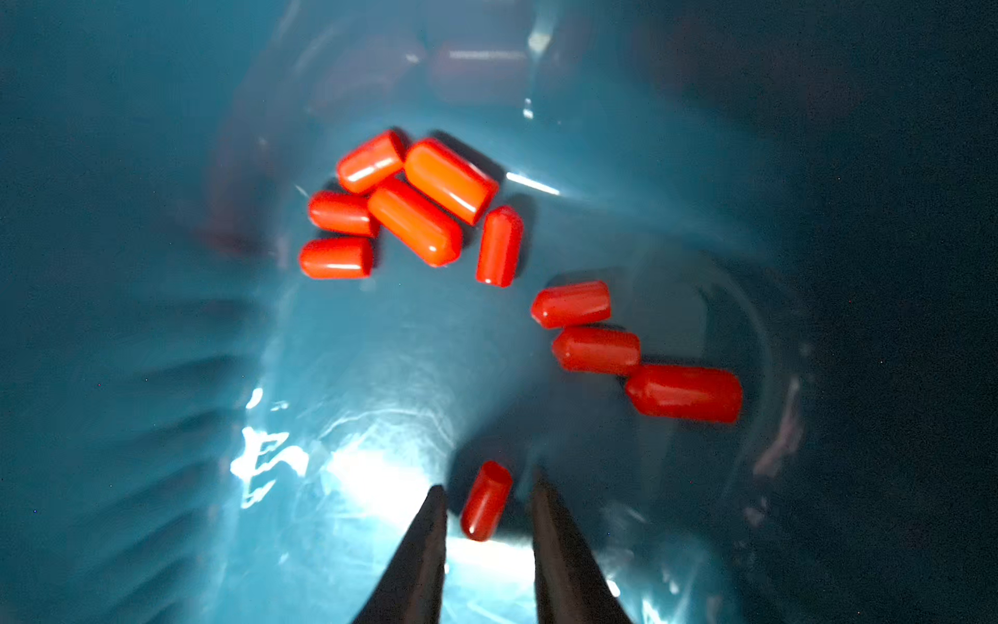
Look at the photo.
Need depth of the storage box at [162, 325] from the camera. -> 77 mm
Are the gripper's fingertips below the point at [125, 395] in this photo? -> yes
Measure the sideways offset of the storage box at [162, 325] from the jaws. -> 73 mm left
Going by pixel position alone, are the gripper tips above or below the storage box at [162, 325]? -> below
